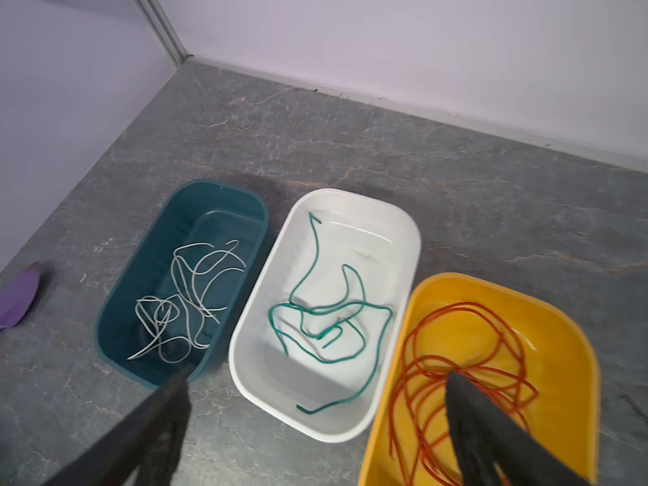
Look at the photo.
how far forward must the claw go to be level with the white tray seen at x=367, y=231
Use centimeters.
~27.9 cm

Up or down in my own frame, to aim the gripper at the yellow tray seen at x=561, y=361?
down

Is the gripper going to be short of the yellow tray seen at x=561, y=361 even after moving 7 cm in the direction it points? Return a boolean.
true

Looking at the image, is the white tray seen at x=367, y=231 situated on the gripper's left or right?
right

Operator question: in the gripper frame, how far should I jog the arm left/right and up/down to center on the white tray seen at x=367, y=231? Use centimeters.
7.5 cm to the right; 8.2 cm down

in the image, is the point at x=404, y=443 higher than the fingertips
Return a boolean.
false

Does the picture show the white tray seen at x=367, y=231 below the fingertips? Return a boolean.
false

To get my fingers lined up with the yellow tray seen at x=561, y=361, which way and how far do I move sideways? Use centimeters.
24.1 cm to the right

